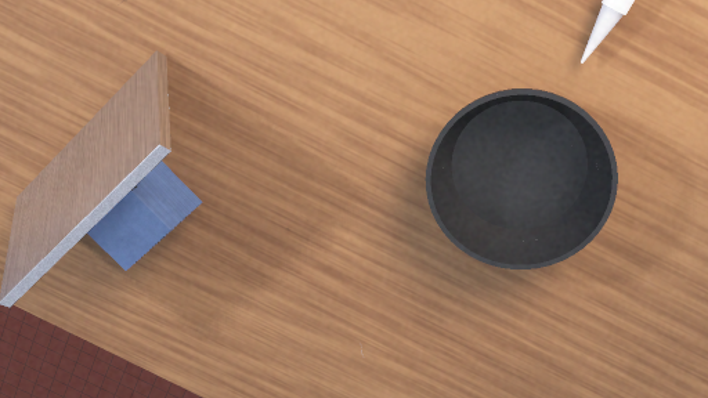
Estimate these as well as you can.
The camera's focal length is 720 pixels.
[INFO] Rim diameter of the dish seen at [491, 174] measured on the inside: 4.5 inches
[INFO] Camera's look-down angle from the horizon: 67 degrees
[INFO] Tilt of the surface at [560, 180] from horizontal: 0 degrees
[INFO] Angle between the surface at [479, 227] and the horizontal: 66 degrees
